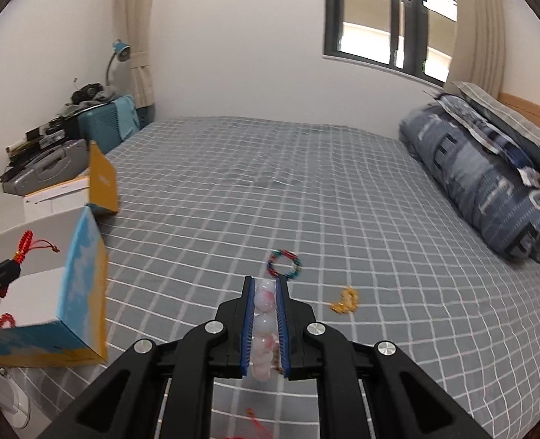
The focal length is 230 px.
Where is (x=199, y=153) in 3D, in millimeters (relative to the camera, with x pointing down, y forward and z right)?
(-263, 857, -280)

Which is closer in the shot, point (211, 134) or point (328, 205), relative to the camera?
point (328, 205)

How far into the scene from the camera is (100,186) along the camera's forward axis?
0.368m

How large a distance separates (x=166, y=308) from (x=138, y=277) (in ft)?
0.292

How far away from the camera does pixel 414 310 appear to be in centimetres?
30.9

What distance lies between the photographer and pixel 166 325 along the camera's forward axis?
0.275 m

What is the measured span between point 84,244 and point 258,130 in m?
0.934

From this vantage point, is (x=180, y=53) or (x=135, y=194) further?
(x=180, y=53)

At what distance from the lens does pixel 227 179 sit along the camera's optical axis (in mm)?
685

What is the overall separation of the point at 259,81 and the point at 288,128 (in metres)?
0.306

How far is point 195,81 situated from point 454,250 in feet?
4.480

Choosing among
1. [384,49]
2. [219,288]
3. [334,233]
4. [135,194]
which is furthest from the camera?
[384,49]

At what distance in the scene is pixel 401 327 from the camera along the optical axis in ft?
0.936

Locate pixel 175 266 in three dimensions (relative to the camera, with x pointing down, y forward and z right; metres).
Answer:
(0.082, 0.373, -0.166)

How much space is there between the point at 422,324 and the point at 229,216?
1.483ft

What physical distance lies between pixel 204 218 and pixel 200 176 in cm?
25.0

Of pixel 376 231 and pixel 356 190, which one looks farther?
pixel 356 190

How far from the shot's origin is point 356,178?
757 mm

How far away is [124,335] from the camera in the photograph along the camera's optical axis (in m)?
0.248

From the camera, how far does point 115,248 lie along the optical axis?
392 millimetres

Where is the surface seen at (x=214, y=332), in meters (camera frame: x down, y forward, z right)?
(0.038, 0.069, -0.019)

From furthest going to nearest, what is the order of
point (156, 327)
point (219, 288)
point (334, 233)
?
point (334, 233)
point (219, 288)
point (156, 327)

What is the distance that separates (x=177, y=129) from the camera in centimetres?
103.8
